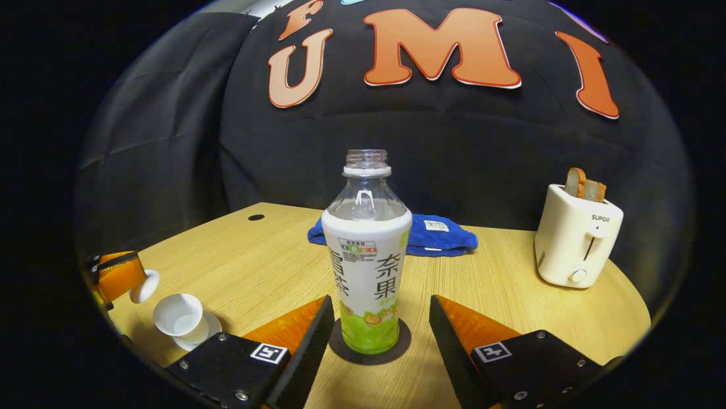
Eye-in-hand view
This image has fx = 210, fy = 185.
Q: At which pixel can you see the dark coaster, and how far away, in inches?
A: (398, 349), 7 inches
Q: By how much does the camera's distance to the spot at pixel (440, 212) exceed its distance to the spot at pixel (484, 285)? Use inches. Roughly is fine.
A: 9
